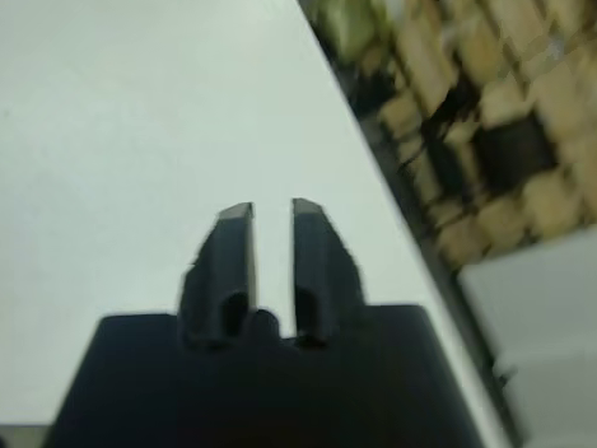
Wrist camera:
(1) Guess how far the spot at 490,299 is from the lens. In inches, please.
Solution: 96.7 inches.
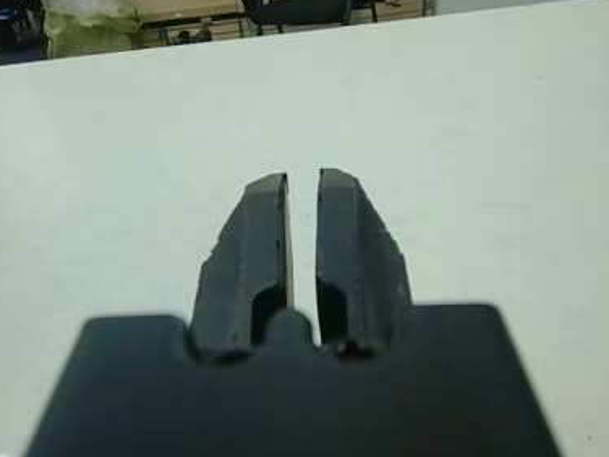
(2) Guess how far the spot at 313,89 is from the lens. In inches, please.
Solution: 15.5 inches.
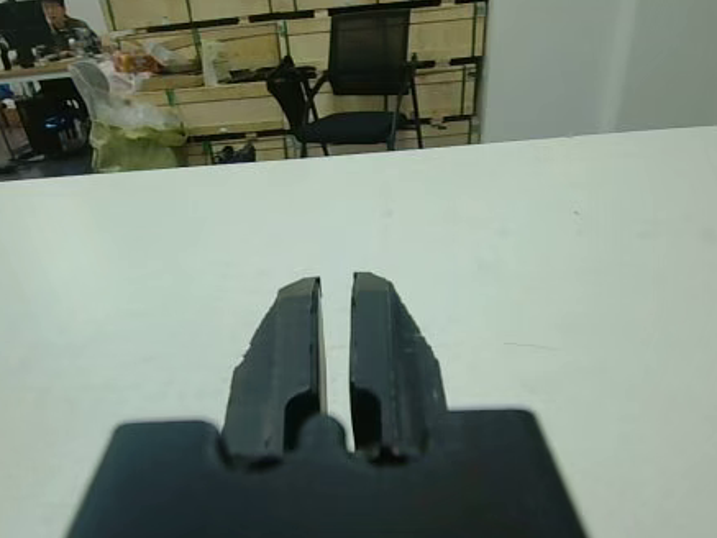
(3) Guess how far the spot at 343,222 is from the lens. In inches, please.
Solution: 15.7 inches.
